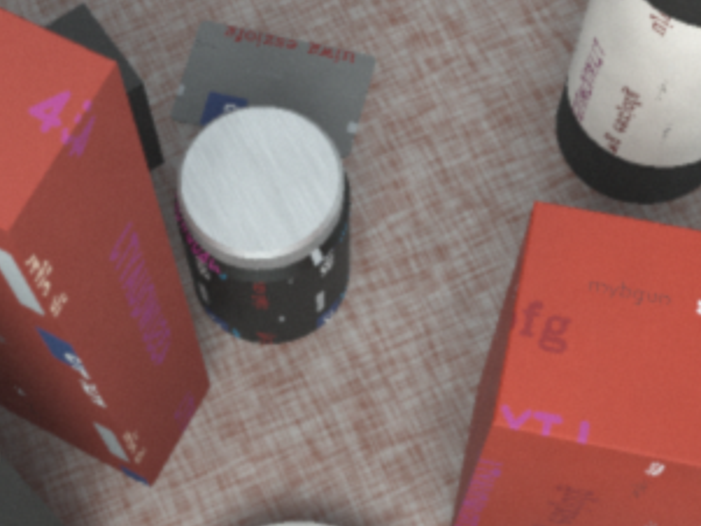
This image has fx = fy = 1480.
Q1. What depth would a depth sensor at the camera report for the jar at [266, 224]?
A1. 22.0 inches

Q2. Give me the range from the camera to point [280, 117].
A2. 22.6 inches

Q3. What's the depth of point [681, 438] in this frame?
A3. 16.8 inches

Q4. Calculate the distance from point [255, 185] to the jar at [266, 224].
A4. 0.7 inches

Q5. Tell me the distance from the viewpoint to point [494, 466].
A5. 18.6 inches

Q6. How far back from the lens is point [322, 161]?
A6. 22.4 inches

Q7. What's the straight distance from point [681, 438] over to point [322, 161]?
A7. 7.7 inches

